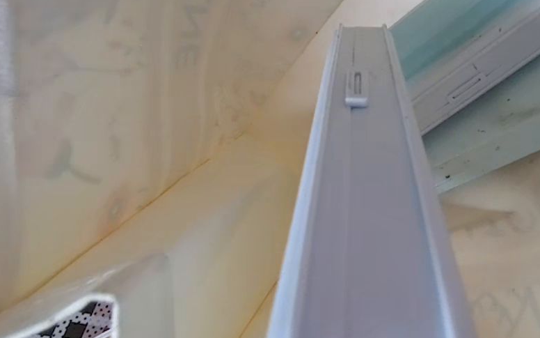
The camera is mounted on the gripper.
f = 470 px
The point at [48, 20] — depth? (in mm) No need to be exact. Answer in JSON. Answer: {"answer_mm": 184}
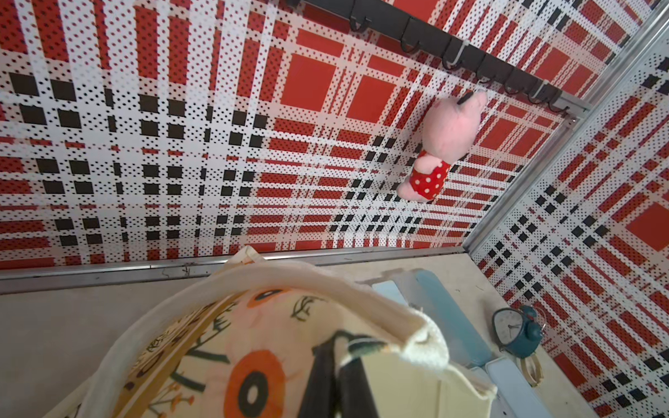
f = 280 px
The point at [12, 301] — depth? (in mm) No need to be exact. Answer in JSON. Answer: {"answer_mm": 383}
